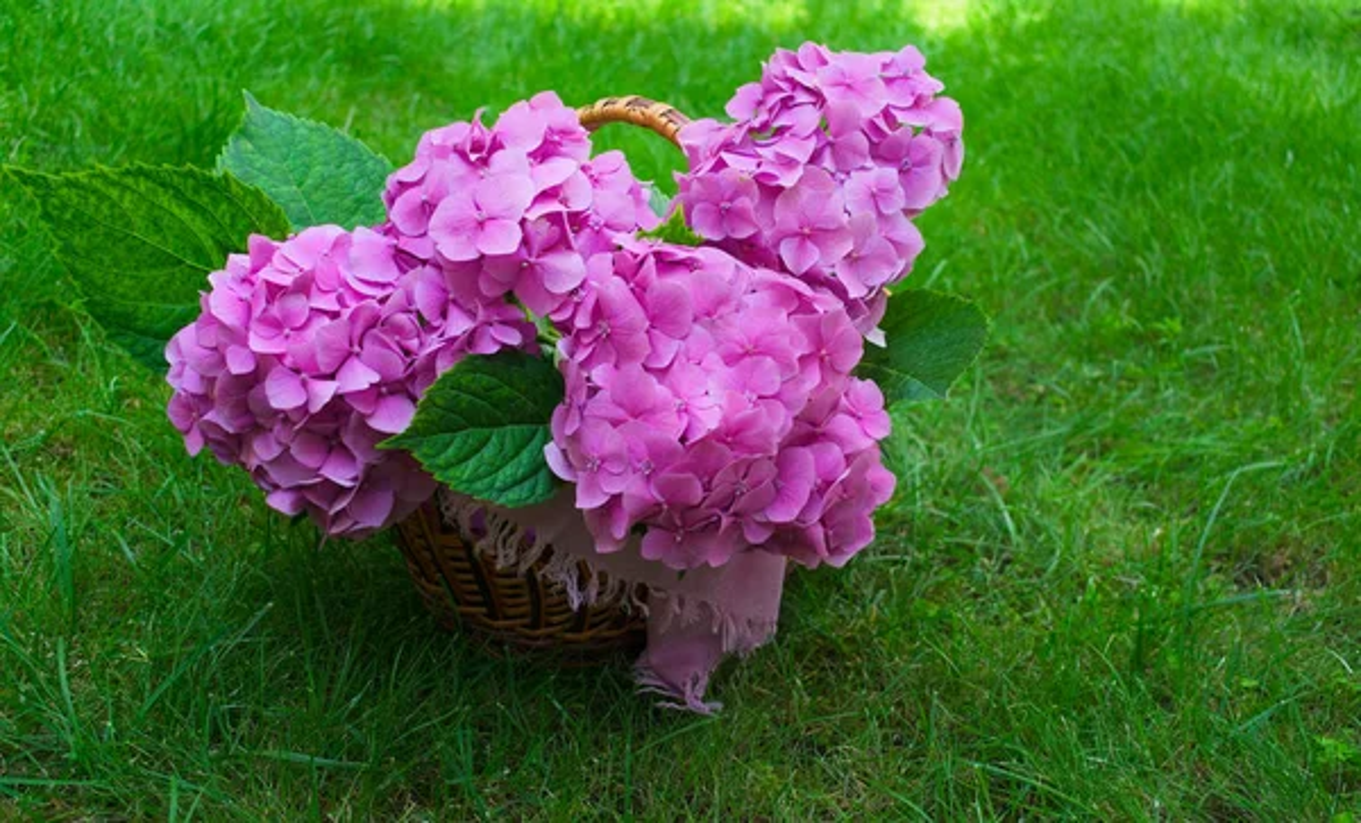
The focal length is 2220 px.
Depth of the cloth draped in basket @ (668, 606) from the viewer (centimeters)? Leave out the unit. 120.8
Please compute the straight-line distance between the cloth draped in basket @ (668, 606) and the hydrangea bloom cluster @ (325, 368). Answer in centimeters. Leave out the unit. 24.5
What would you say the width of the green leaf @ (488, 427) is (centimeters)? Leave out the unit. 8.0
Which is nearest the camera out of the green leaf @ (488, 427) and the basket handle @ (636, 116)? green leaf
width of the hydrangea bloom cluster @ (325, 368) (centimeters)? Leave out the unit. 15.3
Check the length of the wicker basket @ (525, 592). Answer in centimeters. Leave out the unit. 30.7
